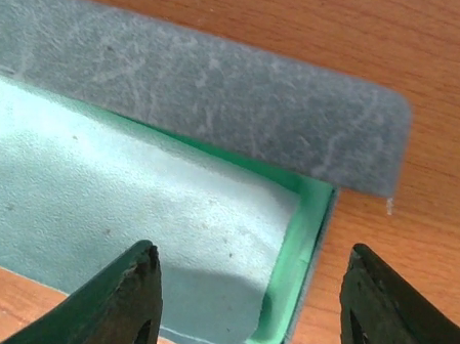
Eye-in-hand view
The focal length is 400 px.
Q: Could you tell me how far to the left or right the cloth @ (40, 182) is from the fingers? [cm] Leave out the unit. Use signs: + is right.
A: -7.7
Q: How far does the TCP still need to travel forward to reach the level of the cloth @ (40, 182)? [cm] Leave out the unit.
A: 4.7
